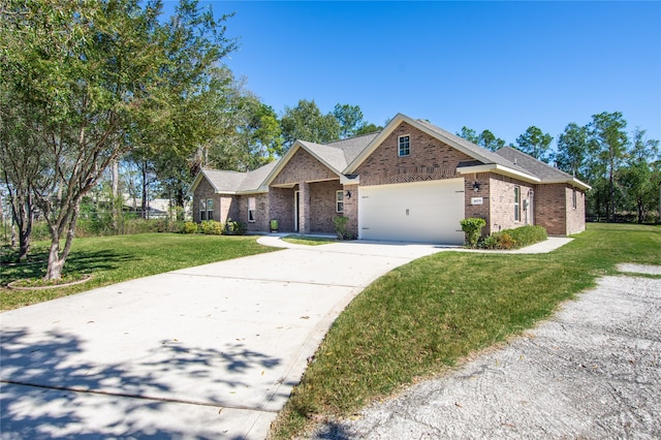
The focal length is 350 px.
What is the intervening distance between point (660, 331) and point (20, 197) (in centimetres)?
1518

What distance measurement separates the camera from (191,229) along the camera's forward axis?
79.9ft

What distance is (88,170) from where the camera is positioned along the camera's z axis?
8219 mm

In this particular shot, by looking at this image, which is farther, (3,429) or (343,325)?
(343,325)

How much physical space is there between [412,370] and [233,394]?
5.51ft

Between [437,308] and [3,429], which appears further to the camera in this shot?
[437,308]

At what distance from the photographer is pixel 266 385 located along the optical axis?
3.15 meters

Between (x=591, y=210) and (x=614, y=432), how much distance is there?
51.4 meters

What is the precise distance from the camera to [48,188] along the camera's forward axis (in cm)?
1198

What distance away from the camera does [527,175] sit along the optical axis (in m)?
16.1

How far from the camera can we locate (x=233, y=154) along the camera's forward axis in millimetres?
35531

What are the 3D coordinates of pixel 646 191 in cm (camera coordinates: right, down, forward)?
(3281, -295, 3600)

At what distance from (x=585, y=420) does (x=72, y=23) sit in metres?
7.88

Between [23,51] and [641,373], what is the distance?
28.2 ft

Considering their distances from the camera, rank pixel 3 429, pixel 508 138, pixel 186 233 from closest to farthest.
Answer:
pixel 3 429, pixel 186 233, pixel 508 138

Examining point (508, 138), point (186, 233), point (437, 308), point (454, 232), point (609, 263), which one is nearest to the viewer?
point (437, 308)

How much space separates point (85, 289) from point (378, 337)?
238 inches

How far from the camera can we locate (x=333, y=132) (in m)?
46.3

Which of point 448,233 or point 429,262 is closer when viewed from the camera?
point 429,262

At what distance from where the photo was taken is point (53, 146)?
25.6 feet

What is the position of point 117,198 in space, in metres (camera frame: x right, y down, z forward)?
(-14.60, -1.45, 23.70)

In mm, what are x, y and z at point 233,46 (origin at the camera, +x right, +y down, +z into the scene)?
(-2438, -4368, 8742)

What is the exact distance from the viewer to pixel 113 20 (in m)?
6.77
